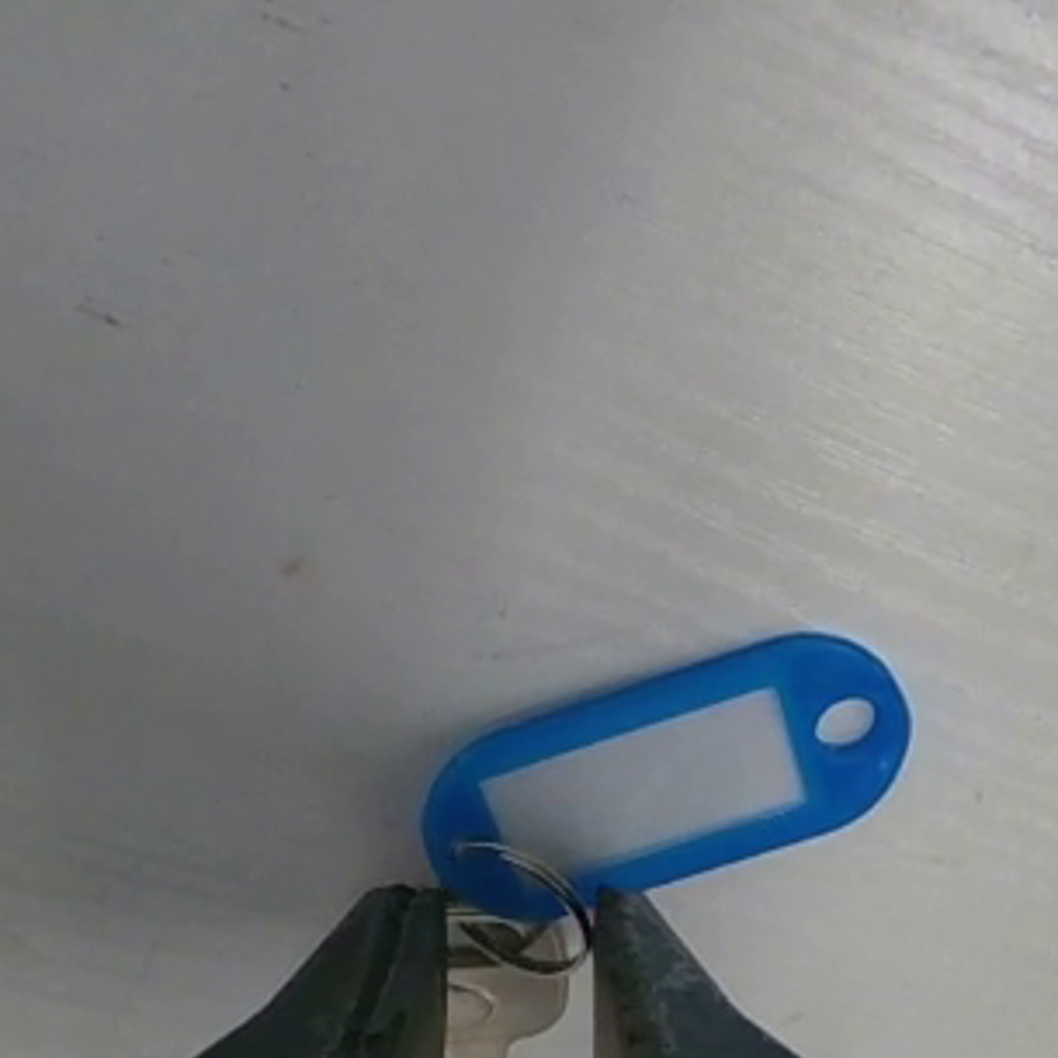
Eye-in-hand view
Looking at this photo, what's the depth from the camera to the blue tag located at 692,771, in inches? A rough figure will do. Around 6 inches
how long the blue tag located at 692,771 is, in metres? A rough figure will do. Around 0.05 metres
